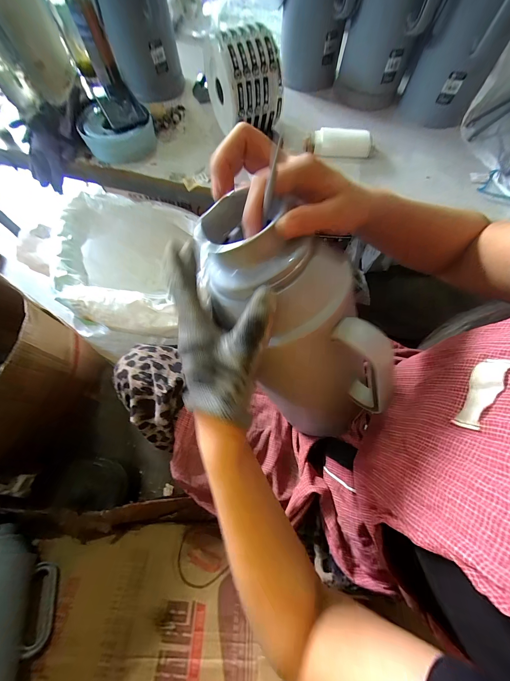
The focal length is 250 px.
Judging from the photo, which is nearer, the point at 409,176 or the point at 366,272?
the point at 409,176

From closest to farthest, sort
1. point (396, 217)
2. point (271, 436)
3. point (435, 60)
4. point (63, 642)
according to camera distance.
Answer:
point (396, 217) → point (271, 436) → point (63, 642) → point (435, 60)

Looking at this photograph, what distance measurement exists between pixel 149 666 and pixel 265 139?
0.913m

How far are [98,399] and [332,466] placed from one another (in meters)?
0.862

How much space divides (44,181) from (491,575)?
2.923 feet

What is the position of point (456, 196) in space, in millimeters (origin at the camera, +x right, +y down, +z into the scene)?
(437, -313, 547)

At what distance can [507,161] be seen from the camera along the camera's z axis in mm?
571

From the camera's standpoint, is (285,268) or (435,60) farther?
(435,60)

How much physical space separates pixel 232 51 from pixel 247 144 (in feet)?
1.569

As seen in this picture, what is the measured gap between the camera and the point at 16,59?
58.4 cm

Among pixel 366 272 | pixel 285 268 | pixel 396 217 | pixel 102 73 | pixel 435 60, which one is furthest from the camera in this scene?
pixel 366 272

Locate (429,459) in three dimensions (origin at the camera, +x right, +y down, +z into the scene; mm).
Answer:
(138, 94, 200)

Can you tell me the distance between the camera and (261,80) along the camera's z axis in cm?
50.1

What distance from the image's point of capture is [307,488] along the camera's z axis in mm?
354

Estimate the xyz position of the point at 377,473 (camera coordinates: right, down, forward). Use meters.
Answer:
(0.134, 0.144, 0.275)

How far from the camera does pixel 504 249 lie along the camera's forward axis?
0.948 ft

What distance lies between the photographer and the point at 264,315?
0.181 metres

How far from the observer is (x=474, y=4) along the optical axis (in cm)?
53.2

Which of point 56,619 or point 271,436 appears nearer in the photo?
point 271,436

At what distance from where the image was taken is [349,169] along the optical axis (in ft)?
1.889

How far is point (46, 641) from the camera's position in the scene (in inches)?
20.63

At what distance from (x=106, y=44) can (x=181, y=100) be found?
193mm

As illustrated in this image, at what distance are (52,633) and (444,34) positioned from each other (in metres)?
1.513
